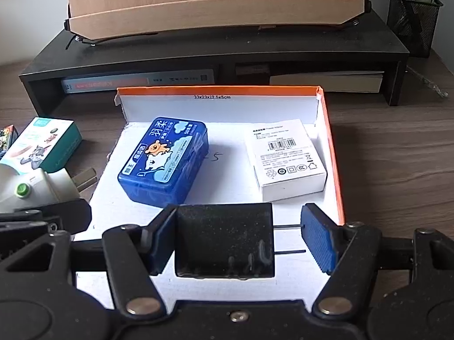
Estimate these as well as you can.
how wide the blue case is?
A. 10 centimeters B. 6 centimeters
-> B
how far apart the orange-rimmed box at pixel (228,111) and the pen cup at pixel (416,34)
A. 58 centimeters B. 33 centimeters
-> B
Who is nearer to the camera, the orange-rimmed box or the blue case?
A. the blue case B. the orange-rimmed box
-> A
